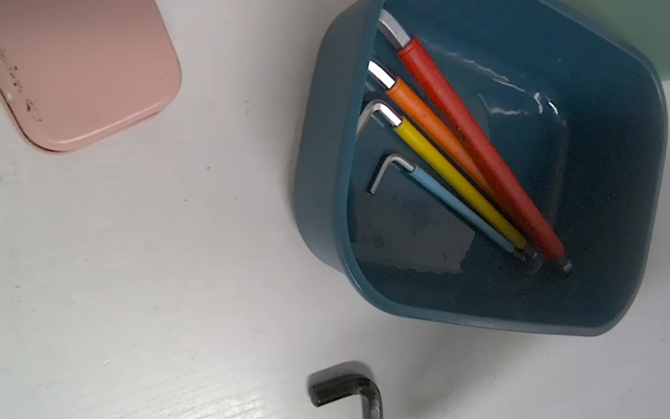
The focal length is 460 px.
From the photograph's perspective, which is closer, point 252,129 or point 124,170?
point 124,170

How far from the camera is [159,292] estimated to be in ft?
0.738

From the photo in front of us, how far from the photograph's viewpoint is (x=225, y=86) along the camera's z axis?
0.770 ft

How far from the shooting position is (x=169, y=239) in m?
0.225

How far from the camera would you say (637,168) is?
342mm

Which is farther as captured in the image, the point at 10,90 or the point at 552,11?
the point at 552,11

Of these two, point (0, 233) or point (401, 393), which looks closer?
point (0, 233)

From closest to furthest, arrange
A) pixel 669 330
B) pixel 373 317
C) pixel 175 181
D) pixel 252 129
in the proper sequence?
pixel 175 181
pixel 252 129
pixel 373 317
pixel 669 330

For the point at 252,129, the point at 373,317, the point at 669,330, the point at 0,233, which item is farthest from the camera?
the point at 669,330

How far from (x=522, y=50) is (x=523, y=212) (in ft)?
0.320

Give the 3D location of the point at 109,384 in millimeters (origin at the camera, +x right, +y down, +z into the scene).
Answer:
(-111, 80, 215)

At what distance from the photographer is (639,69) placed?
1.028 feet

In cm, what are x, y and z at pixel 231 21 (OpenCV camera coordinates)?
(-5.5, -9.1, 23.3)

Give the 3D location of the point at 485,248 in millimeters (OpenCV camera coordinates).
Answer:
(101, 25, 345)

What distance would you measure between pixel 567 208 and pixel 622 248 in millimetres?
44

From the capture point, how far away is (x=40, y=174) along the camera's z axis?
7.48 inches

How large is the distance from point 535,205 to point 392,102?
124 mm

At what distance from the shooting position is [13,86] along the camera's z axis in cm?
16.0

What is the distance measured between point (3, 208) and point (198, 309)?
0.337 feet

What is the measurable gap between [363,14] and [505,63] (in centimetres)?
15.7

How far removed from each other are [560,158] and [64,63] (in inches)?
13.48

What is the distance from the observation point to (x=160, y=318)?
0.226 metres

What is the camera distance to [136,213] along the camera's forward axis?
21.5 centimetres
